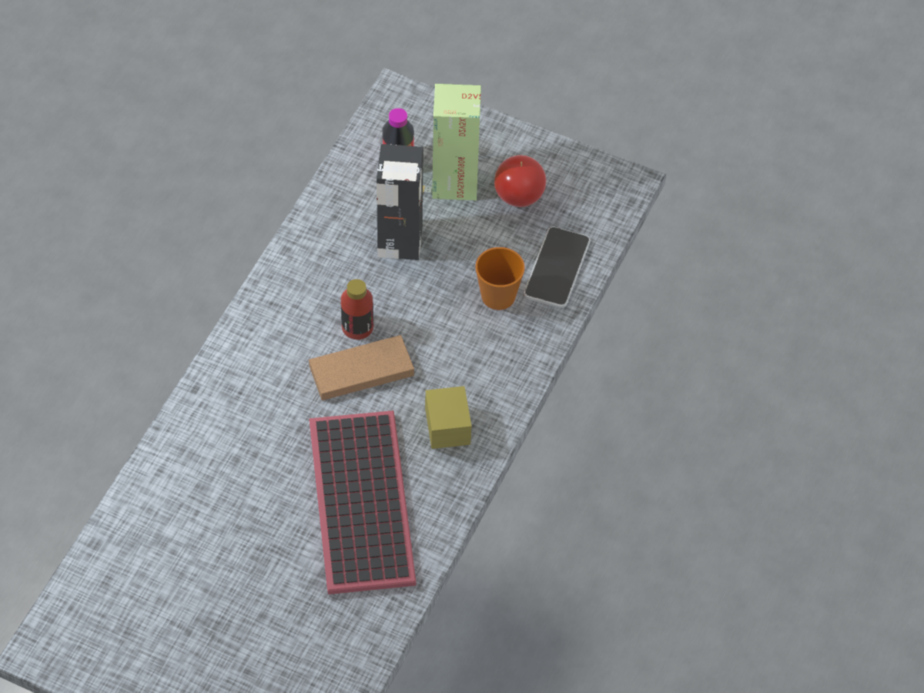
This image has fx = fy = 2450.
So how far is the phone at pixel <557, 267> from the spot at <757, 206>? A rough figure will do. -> About 1.2 m.
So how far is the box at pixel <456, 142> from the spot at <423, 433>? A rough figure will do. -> About 0.5 m.
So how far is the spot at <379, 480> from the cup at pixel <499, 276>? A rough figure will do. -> About 0.4 m.
